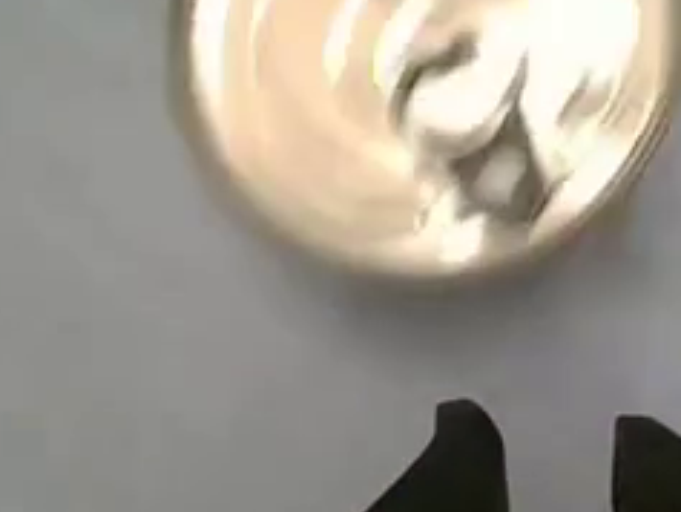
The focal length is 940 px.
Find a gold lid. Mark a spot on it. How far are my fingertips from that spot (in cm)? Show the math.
Where the fingertips would meet: pixel (560, 451), depth ≈ 10.9 cm
Gold lid: pixel (432, 33), depth ≈ 15.3 cm
Forward = object depth - fingertip depth = 15.3 - 10.9 = 4.4 cm
Right of the fingertips ≈ -1.7 cm
Down from the fingertips ≈ -6.1 cm
Straight-line distance = √(forward² + right² + down²) = √(4.4² + (-1.7)² + (-6.1)²) = 7.7 cm
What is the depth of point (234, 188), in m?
0.156
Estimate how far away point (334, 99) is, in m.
0.154
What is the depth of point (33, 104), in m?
0.204
